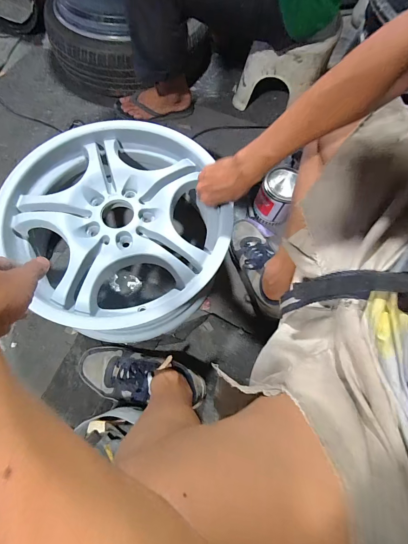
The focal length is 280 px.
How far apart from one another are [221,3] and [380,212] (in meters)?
0.528

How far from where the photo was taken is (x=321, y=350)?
40.0 cm

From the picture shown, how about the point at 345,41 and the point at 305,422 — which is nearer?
the point at 305,422

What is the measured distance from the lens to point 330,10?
1.960 ft

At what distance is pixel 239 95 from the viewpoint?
85.9cm

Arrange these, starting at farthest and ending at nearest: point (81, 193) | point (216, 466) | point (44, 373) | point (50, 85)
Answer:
point (50, 85) → point (44, 373) → point (81, 193) → point (216, 466)

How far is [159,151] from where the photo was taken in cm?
62.6

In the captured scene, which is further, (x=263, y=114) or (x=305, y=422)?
(x=263, y=114)

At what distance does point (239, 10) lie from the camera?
21.80 inches

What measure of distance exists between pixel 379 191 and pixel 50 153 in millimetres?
628

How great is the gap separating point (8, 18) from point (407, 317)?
1471mm

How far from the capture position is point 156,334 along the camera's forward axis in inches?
25.65

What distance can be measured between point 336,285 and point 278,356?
12.9 cm

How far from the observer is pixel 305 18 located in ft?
1.970

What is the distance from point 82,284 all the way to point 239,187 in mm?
326

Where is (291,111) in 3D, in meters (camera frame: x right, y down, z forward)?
(0.113, -0.216, 0.360)

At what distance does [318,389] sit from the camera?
0.344 meters

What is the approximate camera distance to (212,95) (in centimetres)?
90.6

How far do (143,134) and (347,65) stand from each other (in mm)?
435

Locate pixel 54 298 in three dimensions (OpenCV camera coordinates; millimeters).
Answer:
(-268, 41, 479)

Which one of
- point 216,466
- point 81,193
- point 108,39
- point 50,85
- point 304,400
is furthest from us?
point 50,85

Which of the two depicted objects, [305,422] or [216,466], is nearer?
[216,466]

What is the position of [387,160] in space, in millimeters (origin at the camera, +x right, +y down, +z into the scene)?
(257, -163, 407)
